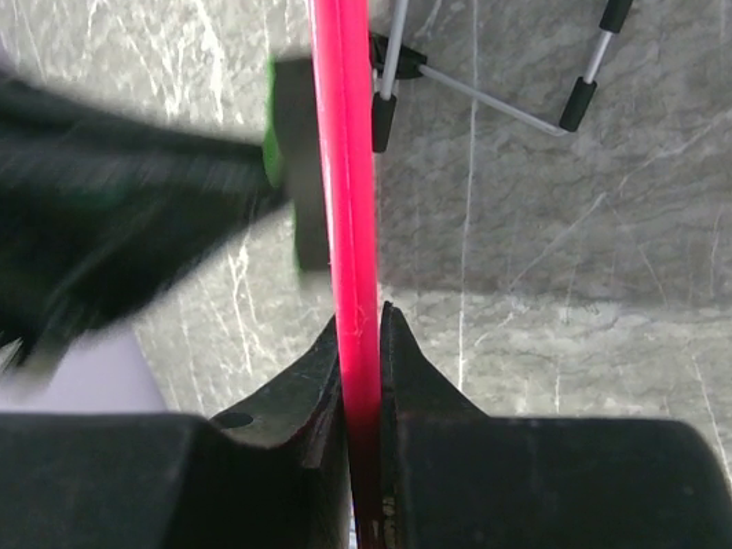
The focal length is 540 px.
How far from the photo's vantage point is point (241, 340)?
62.9 centimetres

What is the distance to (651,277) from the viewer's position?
0.285 meters

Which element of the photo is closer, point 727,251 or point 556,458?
point 556,458

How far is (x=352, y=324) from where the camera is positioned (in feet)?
0.278

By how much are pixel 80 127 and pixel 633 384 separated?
31.2 centimetres

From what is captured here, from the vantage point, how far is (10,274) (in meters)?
0.152

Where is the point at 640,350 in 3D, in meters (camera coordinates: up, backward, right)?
(-0.044, -0.307, 0.159)

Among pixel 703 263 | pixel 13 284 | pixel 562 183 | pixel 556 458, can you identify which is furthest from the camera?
pixel 562 183

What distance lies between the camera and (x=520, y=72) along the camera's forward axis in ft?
0.944

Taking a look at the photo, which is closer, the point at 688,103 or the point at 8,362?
the point at 8,362

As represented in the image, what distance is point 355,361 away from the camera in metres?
0.088

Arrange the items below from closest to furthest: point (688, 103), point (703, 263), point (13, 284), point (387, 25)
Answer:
point (13, 284), point (688, 103), point (703, 263), point (387, 25)

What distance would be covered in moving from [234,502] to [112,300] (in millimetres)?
146

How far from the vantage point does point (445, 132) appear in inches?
13.23

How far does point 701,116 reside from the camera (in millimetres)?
239

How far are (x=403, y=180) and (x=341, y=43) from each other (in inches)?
12.33

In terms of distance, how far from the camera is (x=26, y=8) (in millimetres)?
659

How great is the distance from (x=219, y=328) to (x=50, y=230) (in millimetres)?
508

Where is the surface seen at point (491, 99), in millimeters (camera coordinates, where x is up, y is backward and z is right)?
(98, -296, 71)

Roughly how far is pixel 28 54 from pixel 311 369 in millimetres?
806

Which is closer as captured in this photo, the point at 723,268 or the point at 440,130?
the point at 723,268

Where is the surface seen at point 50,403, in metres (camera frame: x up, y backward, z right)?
(-0.186, -0.806, -0.455)

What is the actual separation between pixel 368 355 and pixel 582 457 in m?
0.058
